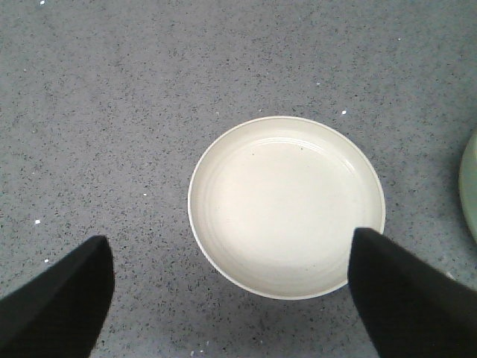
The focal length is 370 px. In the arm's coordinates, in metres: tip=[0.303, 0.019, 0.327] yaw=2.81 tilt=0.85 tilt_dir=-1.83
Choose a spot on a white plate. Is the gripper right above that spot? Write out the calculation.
White plate: pixel (282, 189)
Spot straight below the gripper: (244, 318)
Error right in the image ≈ 0.042 m
Error up in the image ≈ 0.124 m
Image right, in the arm's axes = (cos(yaw), sin(yaw)) = (cos(2.81), sin(2.81)) = (-0.946, 0.326)
Image up, in the arm's axes = (-sin(yaw), cos(yaw)) = (-0.326, -0.946)
Move = error right × image right + error up × image up = 0.042 × (-0.946, 0.326) + 0.124 × (-0.326, -0.946) = (-0.080, -0.104) m
Goal = tip + move = (0.303, 0.019) + (-0.080, -0.104) = (0.223, -0.085) m
Length of the move = √((-0.080)² + (-0.104)²) = 0.131 m
Lined up (within 0.02 m)? 0.131 ≥ 0.02, so no
